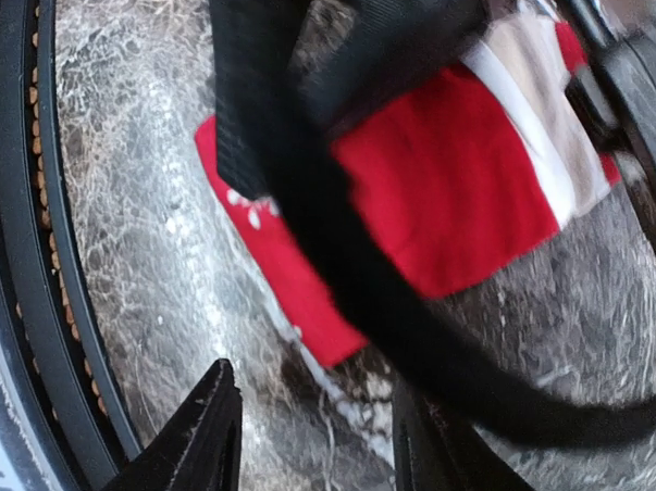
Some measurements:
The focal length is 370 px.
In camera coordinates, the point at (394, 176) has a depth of 114 mm.
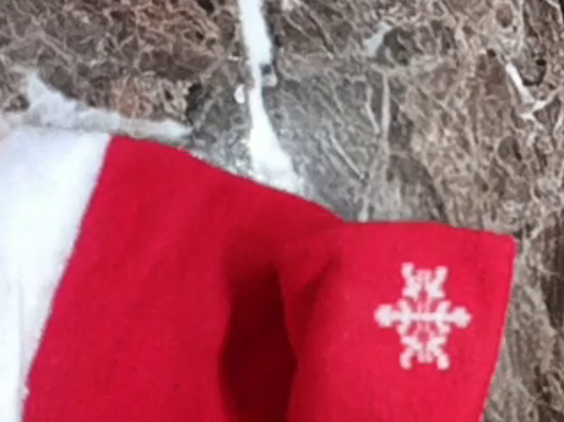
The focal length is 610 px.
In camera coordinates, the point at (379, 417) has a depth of 79 mm.
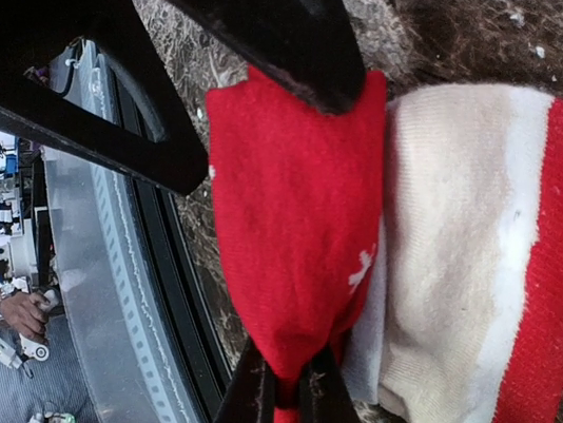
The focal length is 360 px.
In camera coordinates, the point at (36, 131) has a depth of 69 mm.
